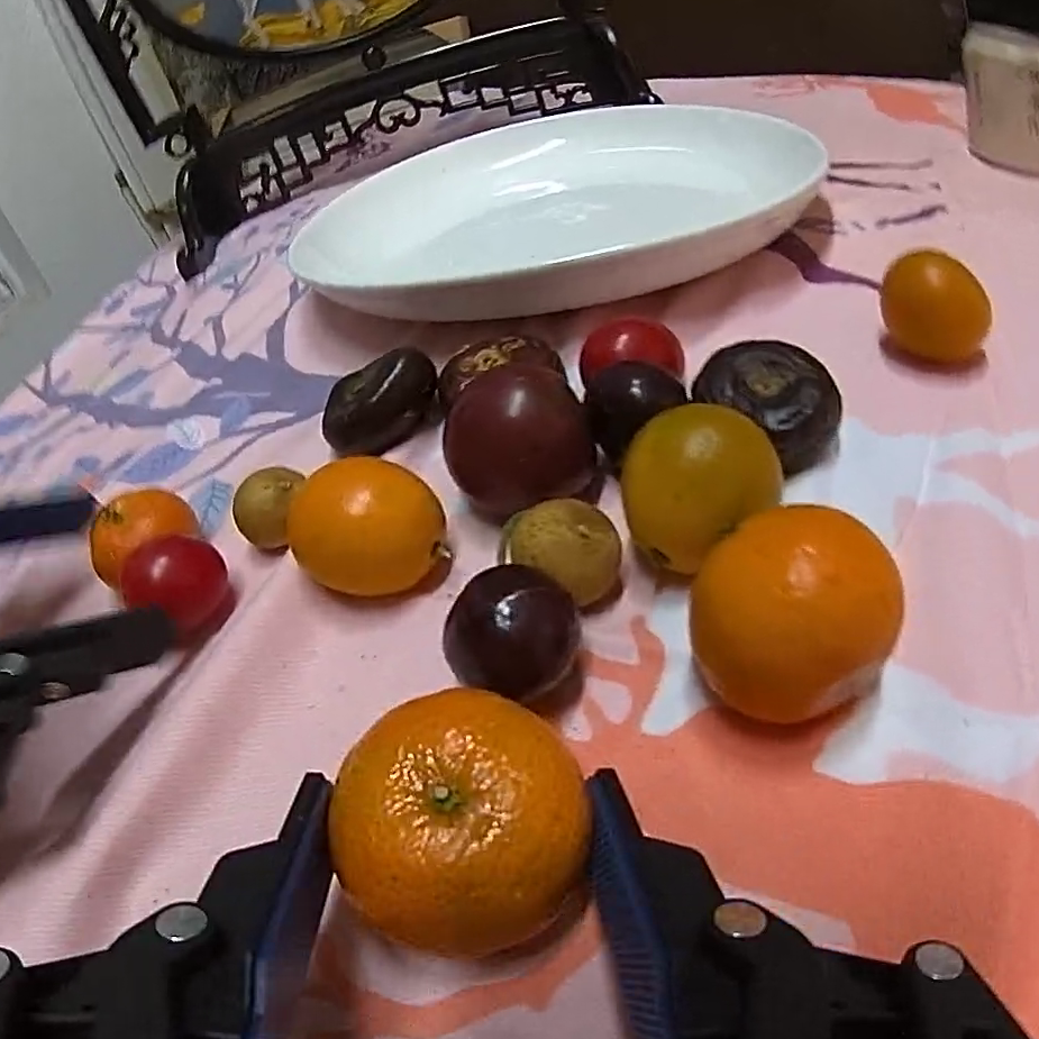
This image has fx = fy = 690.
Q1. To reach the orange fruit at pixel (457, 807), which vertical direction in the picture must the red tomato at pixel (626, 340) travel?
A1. Down

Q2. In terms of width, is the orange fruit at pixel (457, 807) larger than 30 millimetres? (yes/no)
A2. Yes

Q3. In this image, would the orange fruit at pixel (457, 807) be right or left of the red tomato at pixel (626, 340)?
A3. Left

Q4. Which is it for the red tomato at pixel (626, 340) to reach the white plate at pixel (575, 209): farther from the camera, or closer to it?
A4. Farther

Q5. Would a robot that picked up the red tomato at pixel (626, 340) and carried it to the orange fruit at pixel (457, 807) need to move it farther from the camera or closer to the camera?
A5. Closer

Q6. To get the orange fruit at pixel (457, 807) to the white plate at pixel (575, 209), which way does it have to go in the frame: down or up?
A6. Up

